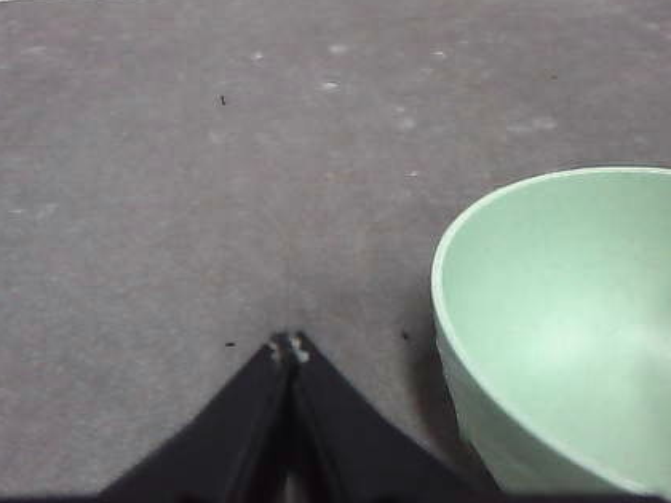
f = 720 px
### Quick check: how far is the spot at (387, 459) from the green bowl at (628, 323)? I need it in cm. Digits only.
22.6

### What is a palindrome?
It's a word or phrase that reads the same forwards and backwards, like "level".

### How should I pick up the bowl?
Grip its rim gently with one finger inside and one outside, then lift it straight up.

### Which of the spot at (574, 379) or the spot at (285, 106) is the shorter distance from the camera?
spot at (574, 379)

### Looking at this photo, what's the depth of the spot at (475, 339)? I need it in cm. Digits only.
25.3

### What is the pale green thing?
A bowl.

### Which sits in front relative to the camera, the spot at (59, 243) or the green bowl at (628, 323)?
green bowl at (628, 323)

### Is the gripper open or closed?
It looks closed.

